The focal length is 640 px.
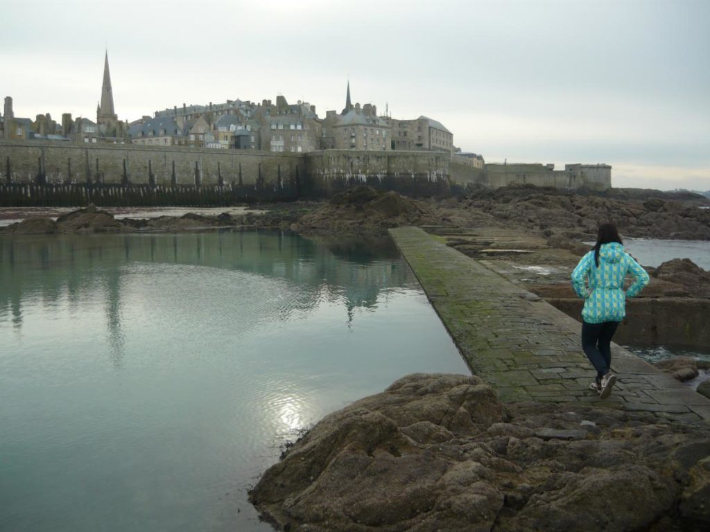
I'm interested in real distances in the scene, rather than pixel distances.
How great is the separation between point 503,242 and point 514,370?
13.6 metres

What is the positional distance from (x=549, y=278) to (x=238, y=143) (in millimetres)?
67989

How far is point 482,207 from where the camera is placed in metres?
39.7

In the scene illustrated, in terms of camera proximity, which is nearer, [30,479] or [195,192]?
[30,479]

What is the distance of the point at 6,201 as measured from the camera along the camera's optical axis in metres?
40.2

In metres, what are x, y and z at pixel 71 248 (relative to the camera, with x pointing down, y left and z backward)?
(-0.55, 8.88, -20.19)

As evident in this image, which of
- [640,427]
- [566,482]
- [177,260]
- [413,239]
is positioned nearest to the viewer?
[566,482]

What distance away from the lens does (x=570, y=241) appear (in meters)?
18.0

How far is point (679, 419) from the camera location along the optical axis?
4465mm

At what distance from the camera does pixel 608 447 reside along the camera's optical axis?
143 inches

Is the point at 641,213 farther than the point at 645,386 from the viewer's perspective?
Yes

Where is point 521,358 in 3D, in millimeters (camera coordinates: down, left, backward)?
(906, -1632, -6301)

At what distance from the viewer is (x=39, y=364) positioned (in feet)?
23.9

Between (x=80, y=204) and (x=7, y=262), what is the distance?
2840 cm

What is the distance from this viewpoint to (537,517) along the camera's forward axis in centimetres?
306

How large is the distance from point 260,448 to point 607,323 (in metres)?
2.93

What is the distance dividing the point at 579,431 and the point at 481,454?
0.88 metres

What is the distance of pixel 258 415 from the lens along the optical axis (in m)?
5.50

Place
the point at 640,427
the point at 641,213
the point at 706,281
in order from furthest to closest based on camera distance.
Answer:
the point at 641,213 > the point at 706,281 > the point at 640,427

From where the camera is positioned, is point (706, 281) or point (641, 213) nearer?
point (706, 281)

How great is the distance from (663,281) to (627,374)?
5.38m

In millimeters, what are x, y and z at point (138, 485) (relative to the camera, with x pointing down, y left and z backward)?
(1442, 1424, -4230)

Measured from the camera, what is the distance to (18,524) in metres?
3.77
